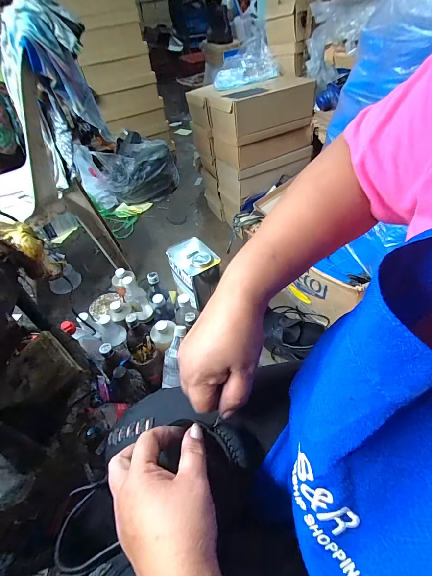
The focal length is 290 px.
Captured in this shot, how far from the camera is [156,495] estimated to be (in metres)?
0.206

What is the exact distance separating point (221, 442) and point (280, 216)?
21.8cm

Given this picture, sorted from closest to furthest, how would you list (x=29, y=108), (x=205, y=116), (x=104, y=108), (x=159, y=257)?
(x=29, y=108)
(x=205, y=116)
(x=159, y=257)
(x=104, y=108)

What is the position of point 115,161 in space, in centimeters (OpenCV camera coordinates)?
(-47.6, -59.9, 136.6)

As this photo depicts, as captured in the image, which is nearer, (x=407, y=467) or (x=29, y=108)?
(x=407, y=467)

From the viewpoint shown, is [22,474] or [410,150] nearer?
[410,150]

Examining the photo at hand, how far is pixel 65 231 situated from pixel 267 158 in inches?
38.72

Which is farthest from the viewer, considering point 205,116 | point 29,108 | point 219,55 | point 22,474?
point 219,55

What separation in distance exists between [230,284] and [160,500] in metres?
0.172

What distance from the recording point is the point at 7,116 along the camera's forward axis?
4.420ft

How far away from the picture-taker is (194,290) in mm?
813

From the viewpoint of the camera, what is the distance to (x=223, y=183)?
3.800ft

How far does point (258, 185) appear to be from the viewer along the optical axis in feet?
3.492

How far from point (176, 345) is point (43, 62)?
2.237ft

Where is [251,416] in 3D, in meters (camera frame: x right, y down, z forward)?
(0.035, 0.129, 0.290)

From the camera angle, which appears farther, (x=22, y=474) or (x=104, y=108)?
(x=104, y=108)

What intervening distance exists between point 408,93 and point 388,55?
1.618ft

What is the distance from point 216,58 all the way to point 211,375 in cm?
232.8

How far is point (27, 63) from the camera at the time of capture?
0.604 metres

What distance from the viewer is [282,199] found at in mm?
285

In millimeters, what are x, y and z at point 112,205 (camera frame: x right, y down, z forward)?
(-534, -427, 1495)

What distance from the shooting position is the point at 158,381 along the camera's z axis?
74.3 cm

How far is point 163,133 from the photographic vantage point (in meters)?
1.691
